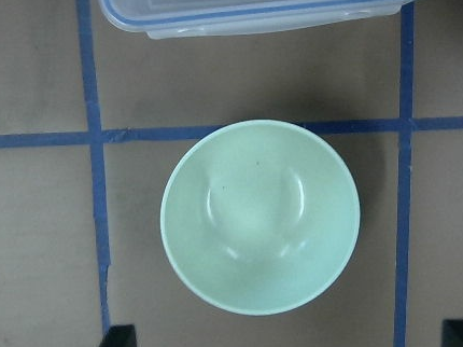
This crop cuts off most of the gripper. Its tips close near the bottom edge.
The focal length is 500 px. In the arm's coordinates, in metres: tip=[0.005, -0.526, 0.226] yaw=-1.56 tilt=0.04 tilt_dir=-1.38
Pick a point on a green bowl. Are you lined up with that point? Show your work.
Green bowl: pixel (260, 214)
Where the gripper would land: (252, 195)
Gap right in the picture ≈ 0.005 m
Gap up in the picture ≈ -0.016 m
Picture right, in the arm's axes = (cos(yaw), sin(yaw)) = (cos(-1.56), sin(-1.56)) = (0.011, -1.000)
Picture up, in the arm's axes = (-sin(yaw), cos(yaw)) = (1.000, 0.011)
Move = gap right × picture right + gap up × picture up = 0.005 × (0.011, -1.000) + (-0.016) × (1.000, 0.011) = (-0.016, -0.005) m
Target = tip + move = (0.005, -0.526) + (-0.016, -0.005) = (-0.011, -0.531) m
Length of the move = √((-0.016)² + (-0.005)²) = 0.017 m
Lined up (within 0.02 m)? 0.017 < 0.02, so yes
